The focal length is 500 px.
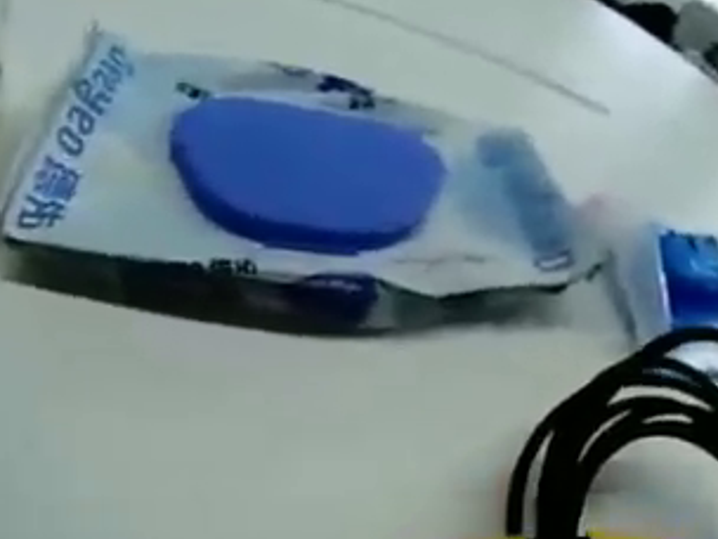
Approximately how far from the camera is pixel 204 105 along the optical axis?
186 mm

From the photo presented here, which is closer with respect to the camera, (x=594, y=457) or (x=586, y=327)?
(x=594, y=457)

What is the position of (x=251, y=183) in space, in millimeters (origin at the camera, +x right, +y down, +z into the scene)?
(-37, -29, 165)

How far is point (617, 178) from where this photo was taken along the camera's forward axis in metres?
0.300

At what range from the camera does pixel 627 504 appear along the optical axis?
0.141m

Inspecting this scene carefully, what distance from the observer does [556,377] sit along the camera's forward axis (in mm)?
170

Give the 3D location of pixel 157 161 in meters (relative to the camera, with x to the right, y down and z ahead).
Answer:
(-0.074, -0.038, 0.166)

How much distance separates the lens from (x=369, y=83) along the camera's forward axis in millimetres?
261

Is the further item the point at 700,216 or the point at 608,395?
the point at 700,216

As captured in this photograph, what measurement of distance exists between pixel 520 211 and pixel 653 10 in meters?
2.533

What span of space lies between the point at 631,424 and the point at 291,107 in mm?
175

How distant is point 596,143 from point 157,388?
12.64 inches

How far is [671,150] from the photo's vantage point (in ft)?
1.300

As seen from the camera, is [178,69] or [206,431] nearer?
[206,431]

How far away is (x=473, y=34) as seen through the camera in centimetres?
37.4

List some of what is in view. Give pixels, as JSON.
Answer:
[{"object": "white worktop", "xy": [90, 499]}]

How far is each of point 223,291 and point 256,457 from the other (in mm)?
49

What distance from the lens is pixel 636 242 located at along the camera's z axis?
197 mm
